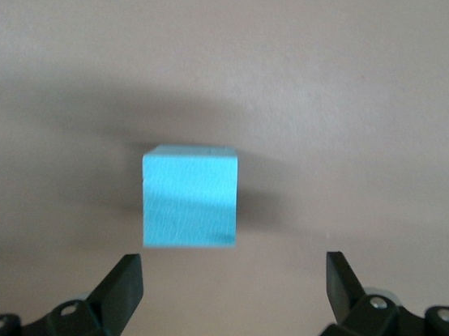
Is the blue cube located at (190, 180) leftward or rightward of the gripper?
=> left
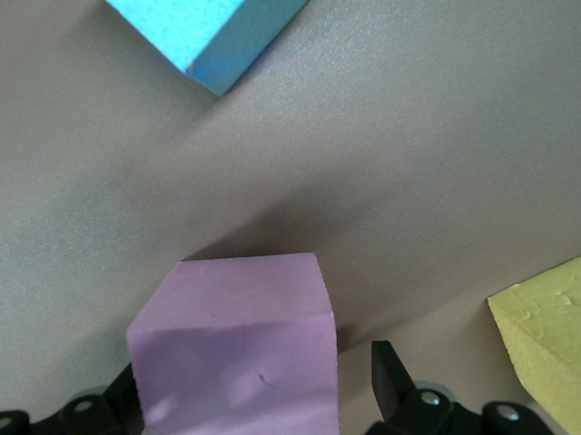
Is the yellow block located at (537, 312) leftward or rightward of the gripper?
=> right
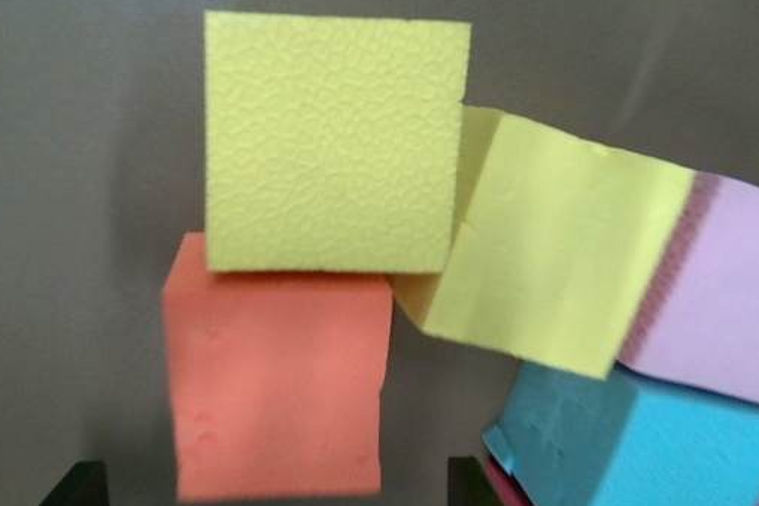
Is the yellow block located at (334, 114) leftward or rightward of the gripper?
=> right
